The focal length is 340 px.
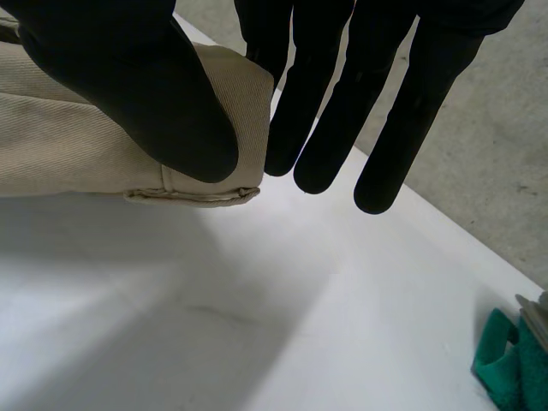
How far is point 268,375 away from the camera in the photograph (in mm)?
177

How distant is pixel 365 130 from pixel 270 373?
0.528 m

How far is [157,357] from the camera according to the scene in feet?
0.512

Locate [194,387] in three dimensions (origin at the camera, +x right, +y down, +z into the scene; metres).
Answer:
(-0.035, 0.085, 0.154)

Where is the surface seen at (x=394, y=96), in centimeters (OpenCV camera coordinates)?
(21.4, -18.5, 58.5)

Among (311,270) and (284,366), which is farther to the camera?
(311,270)

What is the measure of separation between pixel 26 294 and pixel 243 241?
0.443 ft

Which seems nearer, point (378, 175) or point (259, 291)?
point (378, 175)

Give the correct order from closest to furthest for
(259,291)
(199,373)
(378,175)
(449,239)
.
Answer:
(378,175), (199,373), (259,291), (449,239)

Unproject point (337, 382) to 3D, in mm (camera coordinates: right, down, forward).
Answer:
(39, 105, 196)

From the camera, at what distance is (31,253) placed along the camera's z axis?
16.5 cm

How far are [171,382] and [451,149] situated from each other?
22.28 inches

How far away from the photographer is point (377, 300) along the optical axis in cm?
27.7

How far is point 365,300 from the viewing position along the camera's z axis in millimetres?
269

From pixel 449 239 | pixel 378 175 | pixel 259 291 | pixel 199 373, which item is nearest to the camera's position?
pixel 378 175

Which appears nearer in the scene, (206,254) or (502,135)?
(206,254)

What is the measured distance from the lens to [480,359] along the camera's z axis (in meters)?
0.279

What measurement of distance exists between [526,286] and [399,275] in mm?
329

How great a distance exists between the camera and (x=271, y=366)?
0.182 metres

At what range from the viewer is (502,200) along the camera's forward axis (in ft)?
1.795

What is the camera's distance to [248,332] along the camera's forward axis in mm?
191

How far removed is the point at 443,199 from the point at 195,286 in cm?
52.5

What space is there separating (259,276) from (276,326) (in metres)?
0.037
